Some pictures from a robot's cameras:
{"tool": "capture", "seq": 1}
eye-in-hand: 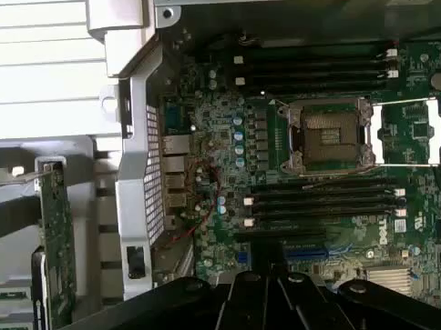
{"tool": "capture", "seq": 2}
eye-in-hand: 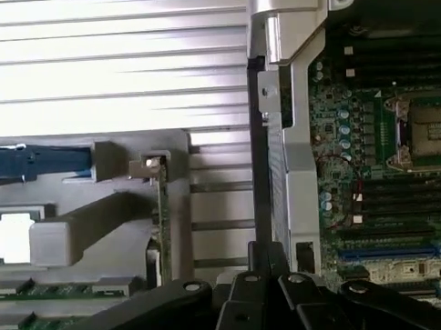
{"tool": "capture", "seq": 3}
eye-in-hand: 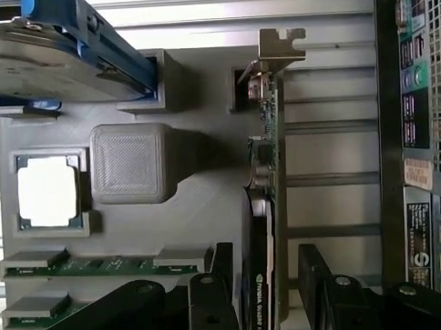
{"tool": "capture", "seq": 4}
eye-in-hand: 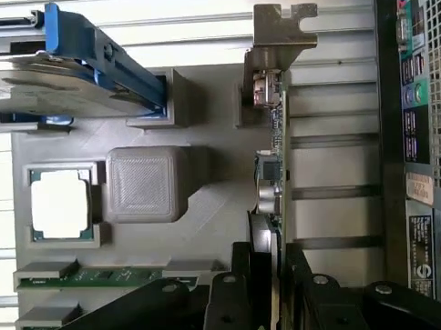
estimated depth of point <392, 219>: 25.3 cm
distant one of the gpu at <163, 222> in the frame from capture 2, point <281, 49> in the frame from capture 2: The gpu at <163, 222> in the frame from capture 2
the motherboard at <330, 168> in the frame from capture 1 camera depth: 35.2 cm
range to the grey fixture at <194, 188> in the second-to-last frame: 27.0 cm
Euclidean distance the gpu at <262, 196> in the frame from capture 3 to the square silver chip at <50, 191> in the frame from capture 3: 16.0 cm
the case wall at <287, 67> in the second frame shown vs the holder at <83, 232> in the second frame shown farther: The holder
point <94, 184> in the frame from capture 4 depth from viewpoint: 27.7 cm
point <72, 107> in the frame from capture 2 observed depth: 37.9 cm
